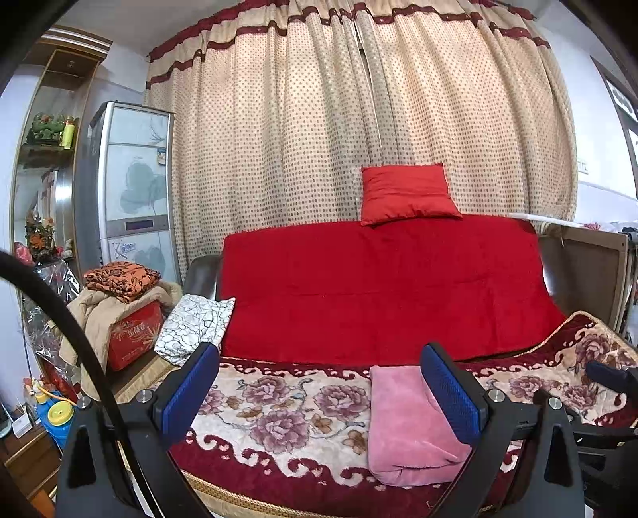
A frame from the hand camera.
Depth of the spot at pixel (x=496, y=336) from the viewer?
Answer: around 63.3 centimeters
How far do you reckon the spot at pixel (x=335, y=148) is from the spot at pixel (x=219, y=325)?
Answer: around 94.7 centimeters
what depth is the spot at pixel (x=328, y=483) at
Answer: around 31.7 centimeters
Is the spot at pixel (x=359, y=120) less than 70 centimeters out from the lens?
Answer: no
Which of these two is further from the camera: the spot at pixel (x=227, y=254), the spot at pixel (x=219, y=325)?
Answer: the spot at pixel (x=227, y=254)
